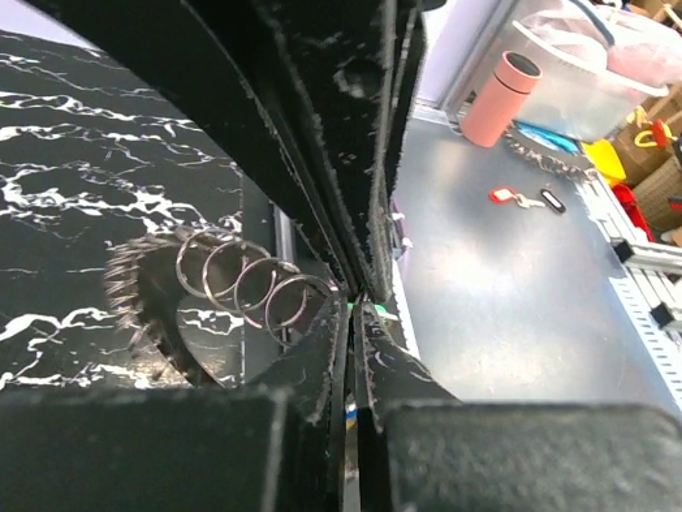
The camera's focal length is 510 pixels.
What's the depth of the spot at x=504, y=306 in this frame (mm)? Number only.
585
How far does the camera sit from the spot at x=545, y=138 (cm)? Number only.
86.5
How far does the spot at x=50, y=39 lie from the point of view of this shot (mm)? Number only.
616
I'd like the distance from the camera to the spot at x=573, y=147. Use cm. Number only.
88.3
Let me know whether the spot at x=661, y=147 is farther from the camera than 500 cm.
no
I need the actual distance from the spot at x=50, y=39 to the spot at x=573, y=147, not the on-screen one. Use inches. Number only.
32.0
